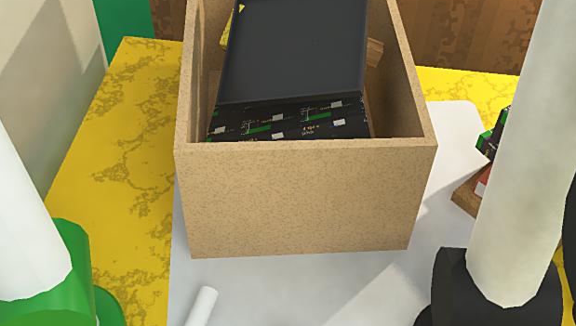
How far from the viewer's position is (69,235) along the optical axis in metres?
0.677

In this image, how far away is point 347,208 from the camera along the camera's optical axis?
78.8 cm

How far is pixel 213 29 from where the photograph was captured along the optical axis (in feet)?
3.402

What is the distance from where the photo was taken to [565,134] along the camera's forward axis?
1.548 ft

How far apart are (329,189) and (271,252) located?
0.152 metres

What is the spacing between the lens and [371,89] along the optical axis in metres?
1.025

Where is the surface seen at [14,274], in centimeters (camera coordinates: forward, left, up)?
(57.7, 24.7, -10.1)

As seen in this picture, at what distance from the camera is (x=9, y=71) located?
877 mm

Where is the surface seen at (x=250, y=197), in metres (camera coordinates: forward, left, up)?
(0.759, 0.045, -0.042)

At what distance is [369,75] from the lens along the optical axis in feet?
3.405

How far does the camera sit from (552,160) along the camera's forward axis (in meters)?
0.489

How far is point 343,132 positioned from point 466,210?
0.238m

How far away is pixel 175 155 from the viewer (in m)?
0.693

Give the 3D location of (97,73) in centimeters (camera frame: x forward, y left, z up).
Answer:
(119.4, 36.3, 17.0)
